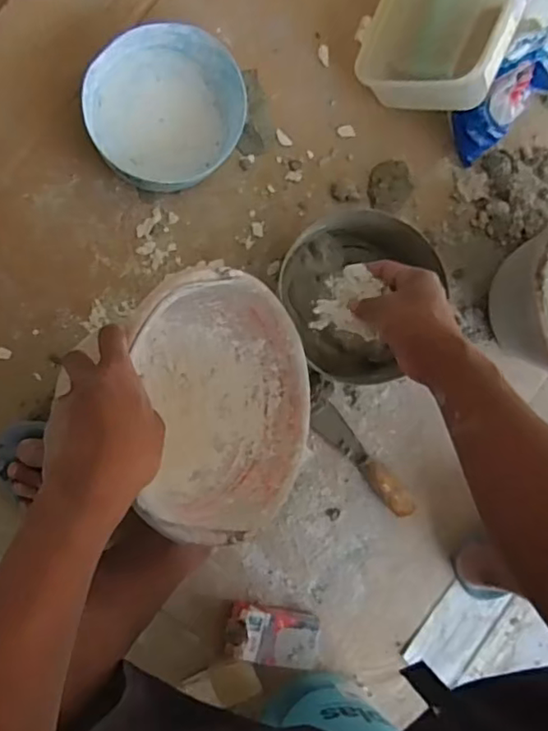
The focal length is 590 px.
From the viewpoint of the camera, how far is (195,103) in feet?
2.20

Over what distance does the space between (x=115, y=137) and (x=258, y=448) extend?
14.75 inches

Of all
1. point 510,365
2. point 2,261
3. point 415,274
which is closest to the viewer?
point 415,274

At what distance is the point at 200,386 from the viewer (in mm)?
661

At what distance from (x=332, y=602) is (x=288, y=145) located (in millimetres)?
543

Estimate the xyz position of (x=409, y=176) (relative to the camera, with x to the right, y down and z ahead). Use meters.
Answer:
(0.159, -0.228, 0.743)

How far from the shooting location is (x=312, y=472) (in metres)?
0.70

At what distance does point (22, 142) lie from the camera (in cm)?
62.7

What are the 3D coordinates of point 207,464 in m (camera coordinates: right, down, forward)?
(-0.072, 0.105, 0.612)

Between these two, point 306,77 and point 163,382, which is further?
point 306,77

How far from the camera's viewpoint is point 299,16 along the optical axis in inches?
28.01

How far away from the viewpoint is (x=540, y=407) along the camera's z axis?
761mm

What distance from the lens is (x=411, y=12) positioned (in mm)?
723

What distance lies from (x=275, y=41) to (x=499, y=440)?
531 millimetres

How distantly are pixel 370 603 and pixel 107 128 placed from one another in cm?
62.8

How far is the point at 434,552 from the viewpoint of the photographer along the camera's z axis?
0.73 metres

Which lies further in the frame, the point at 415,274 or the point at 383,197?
the point at 383,197

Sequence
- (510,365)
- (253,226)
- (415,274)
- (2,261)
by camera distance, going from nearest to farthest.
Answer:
(415,274)
(2,261)
(253,226)
(510,365)

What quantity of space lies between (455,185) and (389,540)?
0.44 metres

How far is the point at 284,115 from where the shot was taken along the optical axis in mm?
704

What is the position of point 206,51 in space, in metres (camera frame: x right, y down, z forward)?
(-0.076, -0.340, 0.645)

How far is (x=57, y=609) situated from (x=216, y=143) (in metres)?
0.56

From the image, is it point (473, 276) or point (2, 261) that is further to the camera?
point (473, 276)
